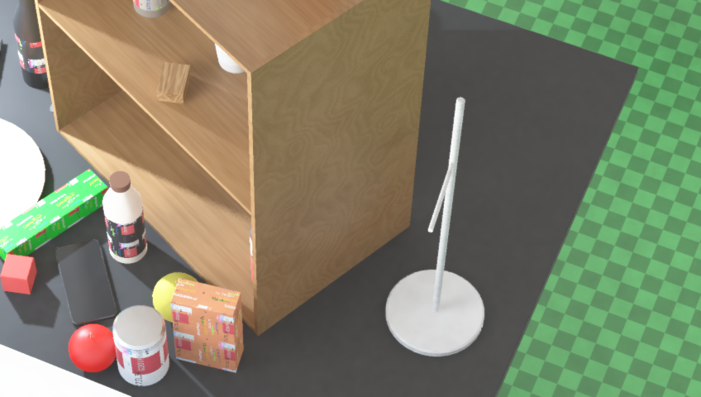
**At what distance from the camera does the block @ [174, 83] appear? [m]**
2.58 meters

**How long does the block @ [174, 83] measure from end to end? [m]**
0.06 meters

**the phone, width
[m]**
0.07 meters

**Can the hand, opened 0.09 meters, get around the block @ [174, 83]? True or false?**
true

